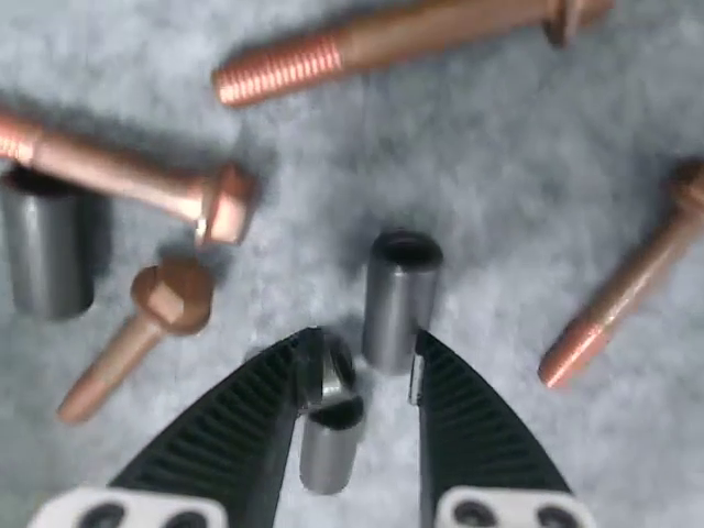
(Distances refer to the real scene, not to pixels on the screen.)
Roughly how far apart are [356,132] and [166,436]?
7.3 centimetres

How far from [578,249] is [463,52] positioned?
5.8 cm

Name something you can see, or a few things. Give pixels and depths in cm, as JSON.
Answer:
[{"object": "sleeve", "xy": [402, 288], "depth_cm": 12.4}]

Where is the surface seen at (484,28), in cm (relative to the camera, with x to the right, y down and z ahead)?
(2.6, -4.4, 9.7)

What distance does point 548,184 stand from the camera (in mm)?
117

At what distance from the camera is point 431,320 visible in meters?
0.141

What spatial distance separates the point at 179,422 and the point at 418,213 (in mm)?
70

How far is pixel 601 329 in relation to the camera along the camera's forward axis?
0.464 ft

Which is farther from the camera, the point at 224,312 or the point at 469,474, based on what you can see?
the point at 224,312

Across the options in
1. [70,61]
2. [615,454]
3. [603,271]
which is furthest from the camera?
[615,454]

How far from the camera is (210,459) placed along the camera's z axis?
8.7 cm

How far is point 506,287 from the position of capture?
0.134m

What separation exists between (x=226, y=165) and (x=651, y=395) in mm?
147

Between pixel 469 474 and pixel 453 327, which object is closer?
pixel 469 474

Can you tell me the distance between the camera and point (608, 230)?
0.124m

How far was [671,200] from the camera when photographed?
4.79 inches

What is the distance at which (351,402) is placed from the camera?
0.156 meters

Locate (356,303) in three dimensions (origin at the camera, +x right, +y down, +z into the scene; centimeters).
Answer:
(0.3, 1.3, 14.0)
